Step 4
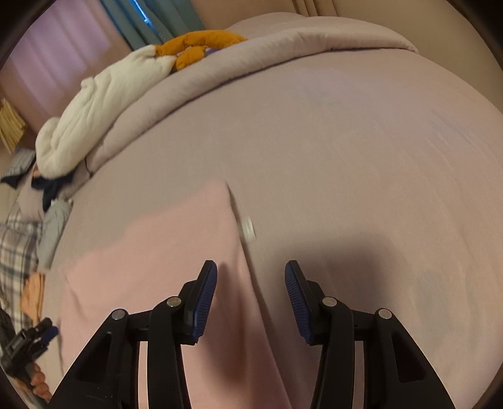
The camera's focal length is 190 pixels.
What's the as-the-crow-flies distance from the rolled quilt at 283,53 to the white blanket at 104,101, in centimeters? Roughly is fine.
My estimate is 39 centimetres.
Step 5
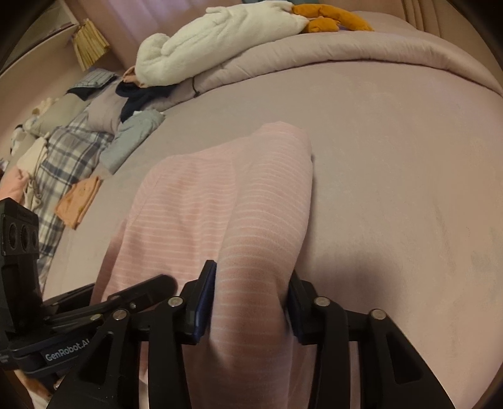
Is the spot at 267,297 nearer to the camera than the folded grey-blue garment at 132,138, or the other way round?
The spot at 267,297, by the look of it.
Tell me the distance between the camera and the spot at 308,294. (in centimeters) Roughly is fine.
It's 8 centimetres away.
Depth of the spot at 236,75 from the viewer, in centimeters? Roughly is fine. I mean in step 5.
Looks like 35 centimetres.
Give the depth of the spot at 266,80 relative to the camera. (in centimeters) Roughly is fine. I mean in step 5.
Somewhere near 32 centimetres.
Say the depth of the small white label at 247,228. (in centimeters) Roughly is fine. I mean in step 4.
The small white label at 247,228 sits about 14 centimetres away.
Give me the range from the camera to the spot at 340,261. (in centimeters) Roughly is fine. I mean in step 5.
Roughly 11 centimetres.
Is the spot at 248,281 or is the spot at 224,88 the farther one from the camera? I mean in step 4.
It would be the spot at 224,88.
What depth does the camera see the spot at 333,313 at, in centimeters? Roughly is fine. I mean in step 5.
About 7 centimetres from the camera.
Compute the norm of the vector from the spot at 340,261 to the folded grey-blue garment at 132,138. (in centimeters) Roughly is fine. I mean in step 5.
Looks like 50 centimetres.
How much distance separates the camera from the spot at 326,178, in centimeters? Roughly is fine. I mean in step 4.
The depth is 14 centimetres.
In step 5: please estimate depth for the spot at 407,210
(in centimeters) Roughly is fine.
Roughly 11 centimetres from the viewpoint.
